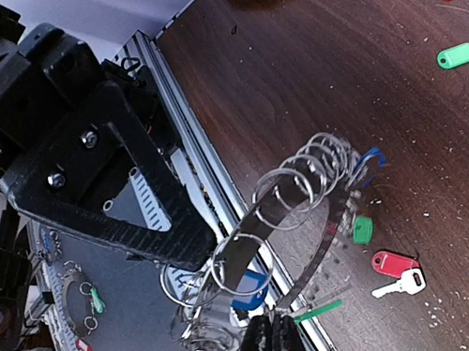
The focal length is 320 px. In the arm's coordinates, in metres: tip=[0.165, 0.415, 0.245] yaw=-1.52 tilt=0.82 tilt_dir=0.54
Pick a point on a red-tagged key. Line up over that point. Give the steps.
Red-tagged key: at (387, 263)
Going straight down, the gripper lands at: (379, 271)
Error right in the picture ≈ 0.009 m
Error up in the picture ≈ 0.008 m
Picture right, in the arm's axes = (cos(yaw), sin(yaw)) = (cos(-1.52), sin(-1.52)) = (0.051, -0.999)
Picture up, in the arm's axes = (-sin(yaw), cos(yaw)) = (0.999, 0.051)
Move = error right × picture right + error up × picture up = 0.009 × (0.051, -0.999) + 0.008 × (0.999, 0.051) = (0.008, -0.009) m
New position = tip + move = (0.165, 0.415) + (0.008, -0.009) = (0.173, 0.406) m
Length of the move = √(0.008² + (-0.009)²) = 0.012 m
Lined up before moving (within 0.02 m)? 0.012 < 0.02, so yes
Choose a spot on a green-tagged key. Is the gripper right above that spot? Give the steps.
Green-tagged key: at (462, 53)
Going straight down, the gripper lands at: (379, 271)
Error right in the picture ≈ 0.124 m
Error up in the picture ≈ 0.215 m
Picture right, in the arm's axes = (cos(yaw), sin(yaw)) = (cos(-1.52), sin(-1.52)) = (0.051, -0.999)
Picture up, in the arm's axes = (-sin(yaw), cos(yaw)) = (0.999, 0.051)
Move = error right × picture right + error up × picture up = 0.124 × (0.051, -0.999) + 0.215 × (0.999, 0.051) = (0.221, -0.113) m
New position = tip + move = (0.165, 0.415) + (0.221, -0.113) = (0.386, 0.302) m
Length of the move = √(0.221² + (-0.113)²) = 0.248 m
Lined up (within 0.02 m)? 0.248 ≥ 0.02, so no
